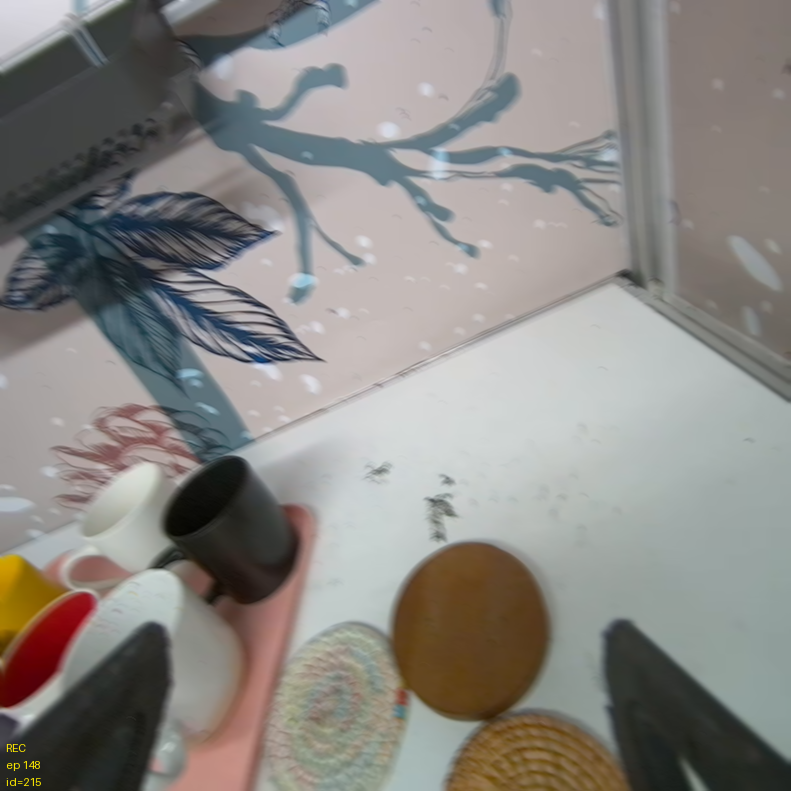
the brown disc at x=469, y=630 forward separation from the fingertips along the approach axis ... 5.4 inches
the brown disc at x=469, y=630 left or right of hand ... right
